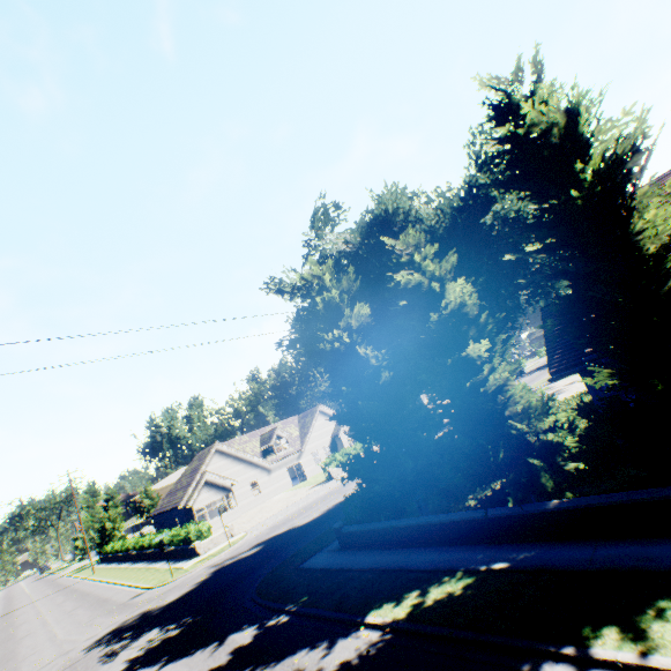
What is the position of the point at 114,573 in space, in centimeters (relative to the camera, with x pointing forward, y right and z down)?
(3354, -2057, 2226)

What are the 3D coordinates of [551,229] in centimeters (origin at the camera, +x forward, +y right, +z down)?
(806, 463, -226)

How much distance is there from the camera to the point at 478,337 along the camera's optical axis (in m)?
11.4

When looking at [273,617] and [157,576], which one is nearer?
[273,617]

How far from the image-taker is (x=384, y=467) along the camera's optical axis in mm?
13168

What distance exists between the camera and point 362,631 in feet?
27.3

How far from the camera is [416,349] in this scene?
11505 millimetres

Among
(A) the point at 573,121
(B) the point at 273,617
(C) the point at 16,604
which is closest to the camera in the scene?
(A) the point at 573,121

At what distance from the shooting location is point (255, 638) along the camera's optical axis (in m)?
10.1

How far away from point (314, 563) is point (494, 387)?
31.1 ft

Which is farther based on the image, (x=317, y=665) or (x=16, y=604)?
(x=16, y=604)

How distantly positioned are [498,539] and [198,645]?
9.64 m

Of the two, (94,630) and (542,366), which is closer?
(94,630)

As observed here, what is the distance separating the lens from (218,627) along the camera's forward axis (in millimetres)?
11750

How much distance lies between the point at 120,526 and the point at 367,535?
61.3 m

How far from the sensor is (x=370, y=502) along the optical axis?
12.6 m

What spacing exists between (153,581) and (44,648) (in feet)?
18.5

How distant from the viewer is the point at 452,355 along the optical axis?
37.0 feet

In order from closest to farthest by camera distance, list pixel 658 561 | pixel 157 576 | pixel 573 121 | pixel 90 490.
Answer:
pixel 658 561 → pixel 573 121 → pixel 157 576 → pixel 90 490

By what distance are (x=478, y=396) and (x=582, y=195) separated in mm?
5697

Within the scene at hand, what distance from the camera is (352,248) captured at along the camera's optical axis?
1644cm

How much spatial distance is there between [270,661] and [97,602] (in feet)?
78.0

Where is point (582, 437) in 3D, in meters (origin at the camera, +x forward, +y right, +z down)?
(15.18, 10.11, 4.18)
